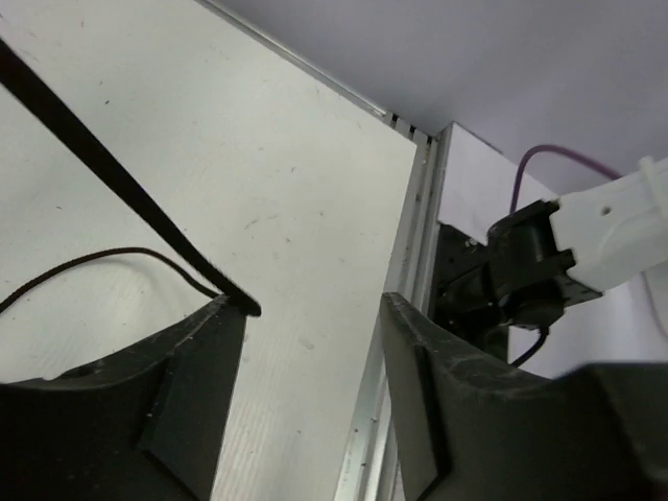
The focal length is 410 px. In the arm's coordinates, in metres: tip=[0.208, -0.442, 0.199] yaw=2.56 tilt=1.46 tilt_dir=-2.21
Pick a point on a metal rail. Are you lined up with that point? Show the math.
Metal rail: pixel (412, 240)
Spot straight below the gripper: (205, 399)
Gap right in the image ≈ 0.197 m
Gap up in the image ≈ 0.193 m
Image right, in the arm's axes = (cos(yaw), sin(yaw)) = (cos(2.56), sin(2.56)) = (-0.836, 0.549)
Image up, in the arm's axes = (-sin(yaw), cos(yaw)) = (-0.549, -0.836)
Move = gap right × image right + gap up × image up = 0.197 × (-0.836, 0.549) + 0.193 × (-0.549, -0.836) = (-0.271, -0.053) m
Target = tip + move = (0.208, -0.442) + (-0.271, -0.053) = (-0.063, -0.495) m
Length of the move = √((-0.271)² + (-0.053)²) = 0.276 m
Lined up (within 0.02 m)? 0.276 ≥ 0.02, so no
